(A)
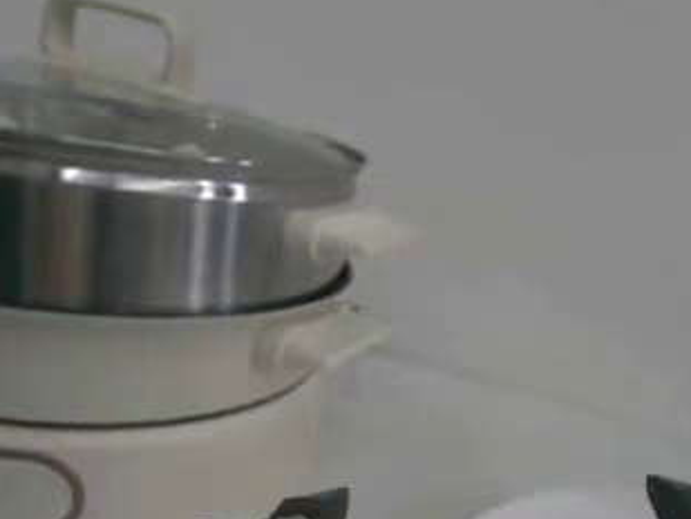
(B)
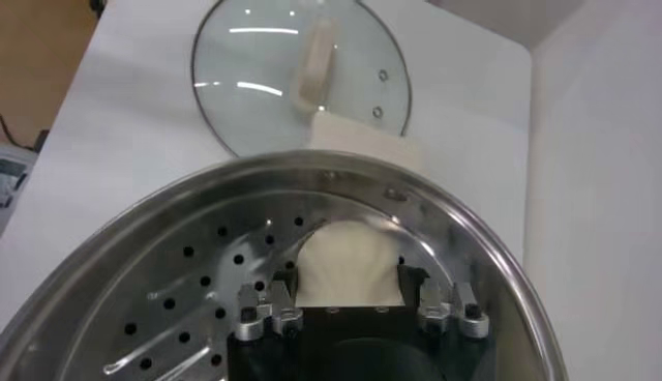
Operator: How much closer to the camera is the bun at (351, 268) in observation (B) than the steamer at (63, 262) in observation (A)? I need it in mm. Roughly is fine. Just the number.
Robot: 105
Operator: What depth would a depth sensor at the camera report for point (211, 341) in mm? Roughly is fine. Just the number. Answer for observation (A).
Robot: 371
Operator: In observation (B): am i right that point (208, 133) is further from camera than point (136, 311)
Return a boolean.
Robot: True
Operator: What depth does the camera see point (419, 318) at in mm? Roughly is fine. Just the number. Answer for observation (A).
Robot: 750
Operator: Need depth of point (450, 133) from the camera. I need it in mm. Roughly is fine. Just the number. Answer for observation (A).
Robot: 713
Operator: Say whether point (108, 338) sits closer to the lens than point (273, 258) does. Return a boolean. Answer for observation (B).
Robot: True
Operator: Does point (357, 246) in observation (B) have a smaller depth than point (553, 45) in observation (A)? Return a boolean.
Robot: True
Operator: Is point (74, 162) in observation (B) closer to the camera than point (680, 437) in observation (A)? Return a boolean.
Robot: True
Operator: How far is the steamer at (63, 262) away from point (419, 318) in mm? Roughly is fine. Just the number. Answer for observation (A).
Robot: 458
